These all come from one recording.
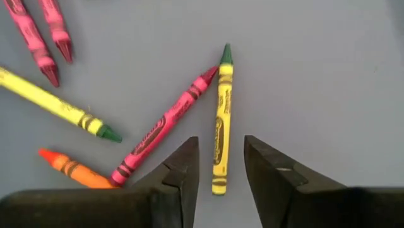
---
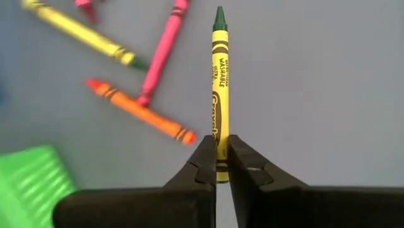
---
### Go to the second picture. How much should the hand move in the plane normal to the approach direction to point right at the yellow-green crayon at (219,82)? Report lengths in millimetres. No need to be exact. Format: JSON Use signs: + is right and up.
{"right_mm": -1, "up_mm": 34}

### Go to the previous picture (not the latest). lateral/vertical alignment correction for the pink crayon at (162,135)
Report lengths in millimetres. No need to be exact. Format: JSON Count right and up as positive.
{"right_mm": -33, "up_mm": 1}

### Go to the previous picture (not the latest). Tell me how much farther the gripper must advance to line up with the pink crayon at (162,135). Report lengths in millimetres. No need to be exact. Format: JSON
{"answer_mm": 13}

